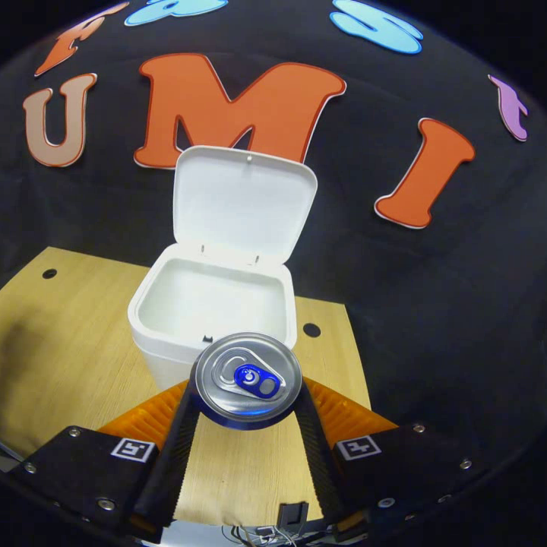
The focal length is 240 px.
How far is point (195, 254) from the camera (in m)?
0.373
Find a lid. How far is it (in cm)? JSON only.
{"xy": [242, 191], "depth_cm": 29.9}
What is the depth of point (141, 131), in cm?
33.9
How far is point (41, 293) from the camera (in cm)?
42.7
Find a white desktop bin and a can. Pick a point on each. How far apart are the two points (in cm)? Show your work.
White desktop bin: at (215, 291), depth ≈ 42.8 cm
Can: at (245, 373), depth ≈ 10.9 cm
Difference in the image plane ≈ 5.7 cm
Depth difference = 42.8 - 10.9 = 31.9 cm
Distance = √(difference in the image plane² + depth difference²) = √(5.7² + 31.9²) = 32.4 cm
